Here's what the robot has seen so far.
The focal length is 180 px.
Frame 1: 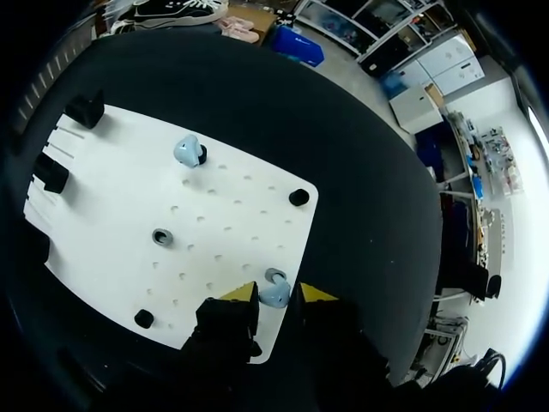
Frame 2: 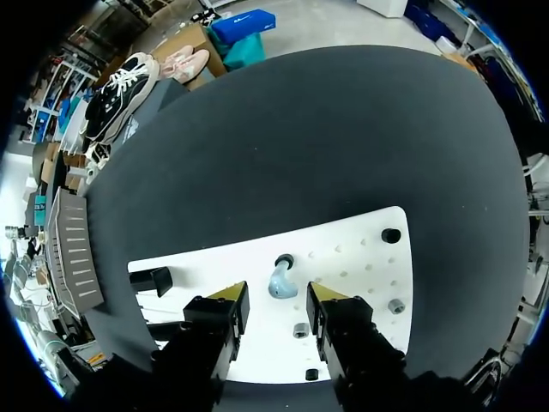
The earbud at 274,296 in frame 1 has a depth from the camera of 92 mm.
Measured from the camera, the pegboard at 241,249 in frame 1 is 120 mm away.
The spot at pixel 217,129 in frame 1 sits 132 mm from the camera.
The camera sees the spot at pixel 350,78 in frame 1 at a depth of 1548 mm.
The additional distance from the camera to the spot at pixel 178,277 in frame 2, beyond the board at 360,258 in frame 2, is 26 mm.
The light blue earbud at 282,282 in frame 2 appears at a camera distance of 99 mm.
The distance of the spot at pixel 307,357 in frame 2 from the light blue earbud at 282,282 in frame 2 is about 97 mm.
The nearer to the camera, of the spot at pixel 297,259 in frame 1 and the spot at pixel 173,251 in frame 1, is the spot at pixel 173,251 in frame 1.
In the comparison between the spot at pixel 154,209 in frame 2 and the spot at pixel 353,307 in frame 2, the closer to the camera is the spot at pixel 353,307 in frame 2.
